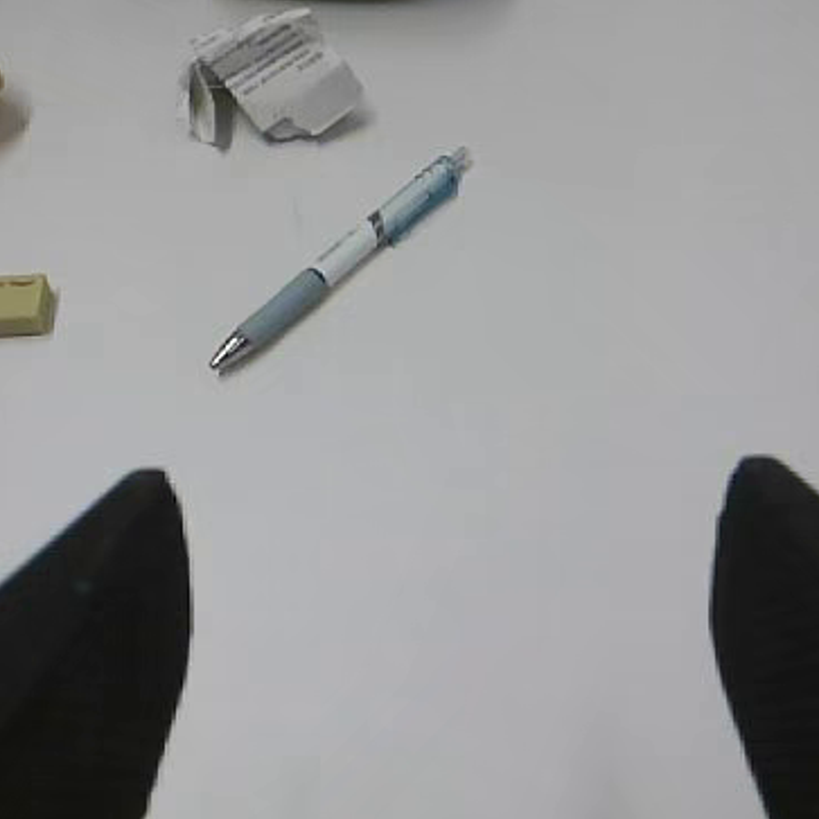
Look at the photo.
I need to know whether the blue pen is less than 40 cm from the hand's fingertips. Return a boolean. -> True
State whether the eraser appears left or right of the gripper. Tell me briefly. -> Going by the photo, left.
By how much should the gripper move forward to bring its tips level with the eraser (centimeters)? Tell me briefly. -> Approx. 27.4 cm.
